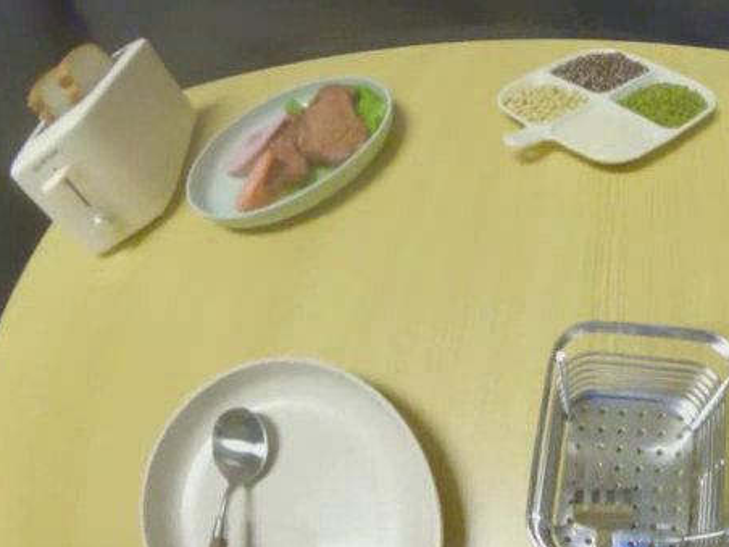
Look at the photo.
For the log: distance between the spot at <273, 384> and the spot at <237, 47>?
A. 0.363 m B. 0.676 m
B
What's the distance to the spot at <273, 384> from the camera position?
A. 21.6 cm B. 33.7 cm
B
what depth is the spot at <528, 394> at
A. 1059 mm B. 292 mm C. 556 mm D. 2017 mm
B
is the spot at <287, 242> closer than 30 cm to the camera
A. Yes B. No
B
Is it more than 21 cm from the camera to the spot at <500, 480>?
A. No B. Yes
B
